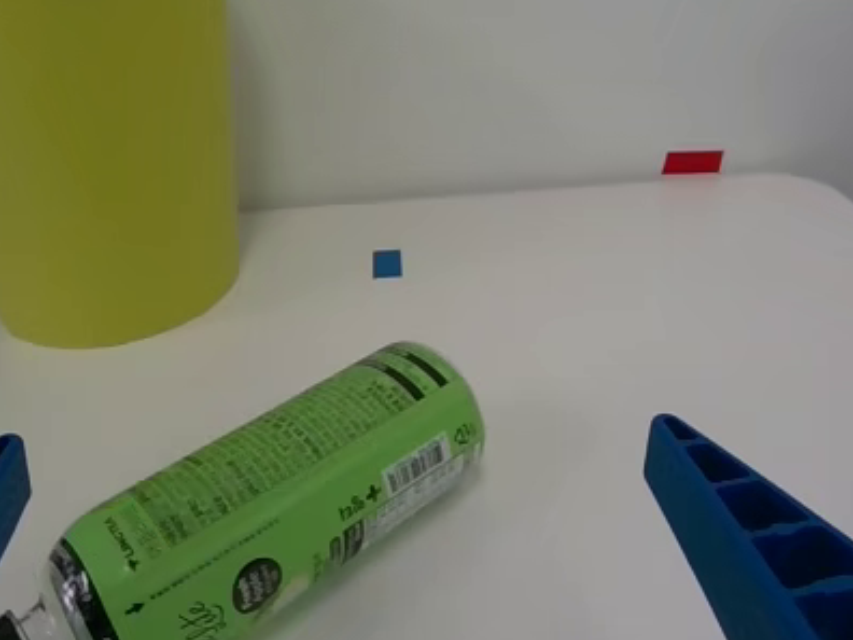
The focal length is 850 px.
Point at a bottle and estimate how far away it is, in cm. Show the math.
Location: (259, 531)
Edges: (162, 471), (262, 621)
Apparent size = sqrt((262 - 162)**2 + (621 - 471)**2) = 180 px
Actual size ~ 6.2 cm
Distance = focal length * actual size / apparent size = 850 * 6.2 / 180 = 29.3 cm
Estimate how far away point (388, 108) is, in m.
0.64
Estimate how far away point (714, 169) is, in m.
0.66
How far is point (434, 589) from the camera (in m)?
0.32
